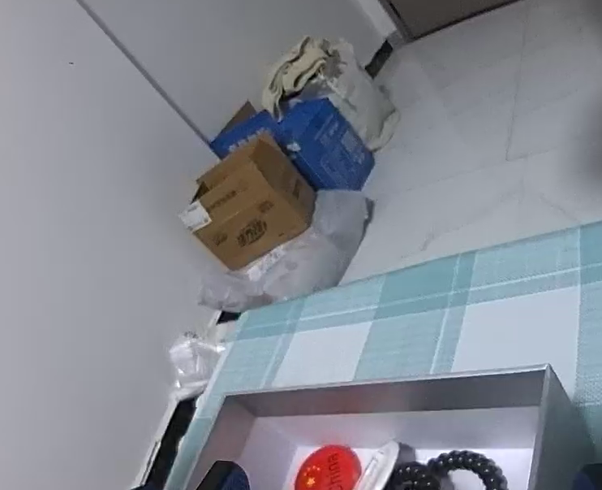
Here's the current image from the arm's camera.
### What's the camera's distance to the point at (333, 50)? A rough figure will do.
Somewhere near 151 centimeters.

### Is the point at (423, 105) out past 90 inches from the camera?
no

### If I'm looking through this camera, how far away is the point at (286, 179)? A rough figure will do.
Roughly 123 centimeters.

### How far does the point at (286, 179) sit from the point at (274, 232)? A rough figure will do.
Around 13 centimeters, point to point.

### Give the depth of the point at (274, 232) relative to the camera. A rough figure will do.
Approximately 123 centimeters.

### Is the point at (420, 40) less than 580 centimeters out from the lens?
yes

